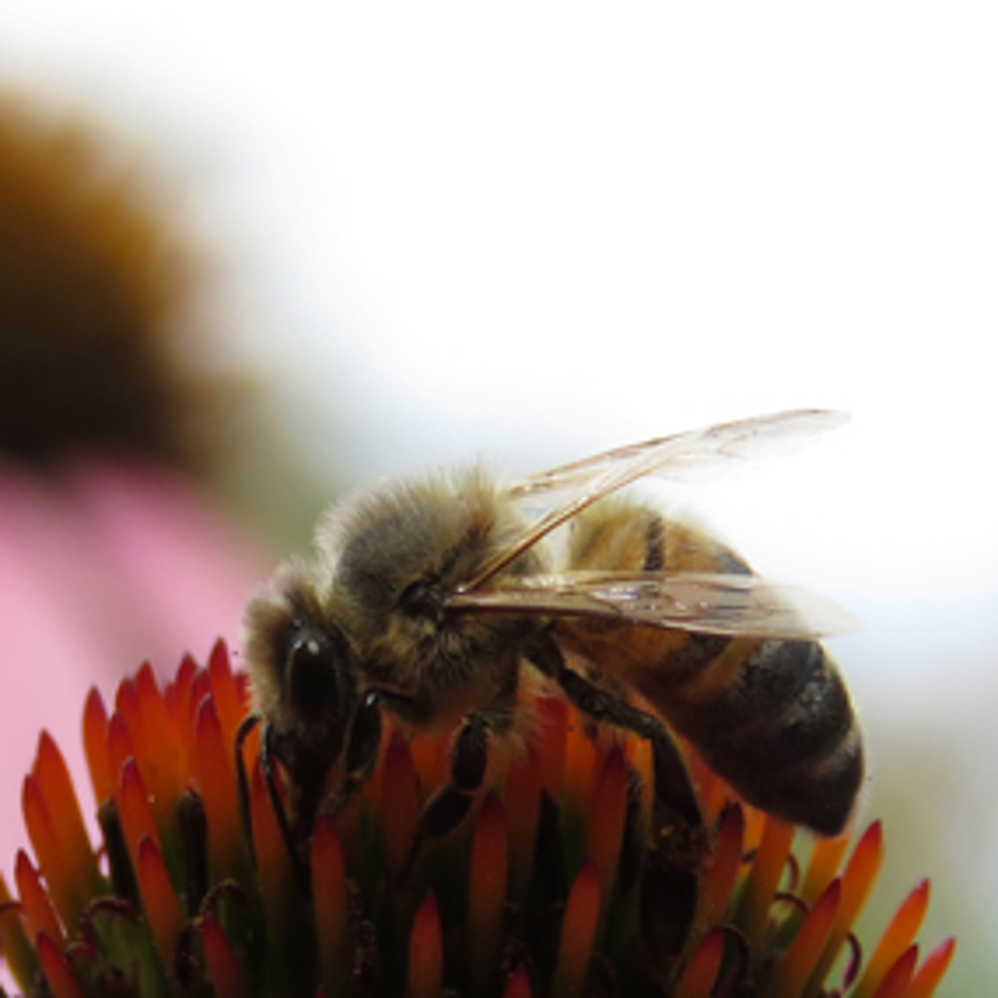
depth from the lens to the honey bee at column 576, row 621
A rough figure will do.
approx. 0.08 m
